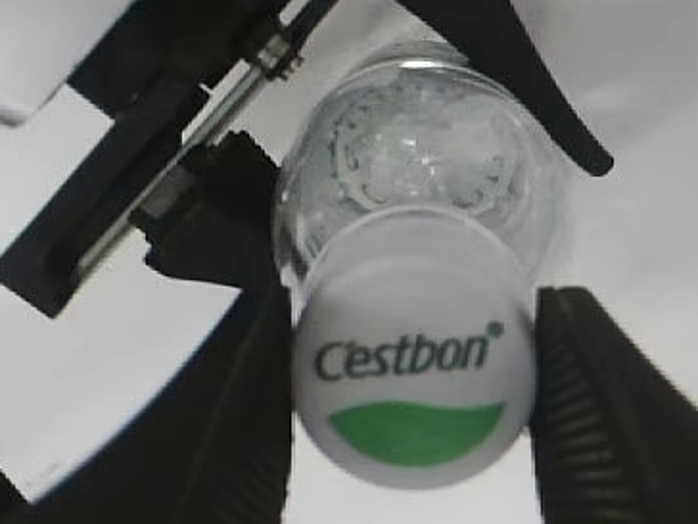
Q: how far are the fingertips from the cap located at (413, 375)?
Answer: Approximately 9 mm.
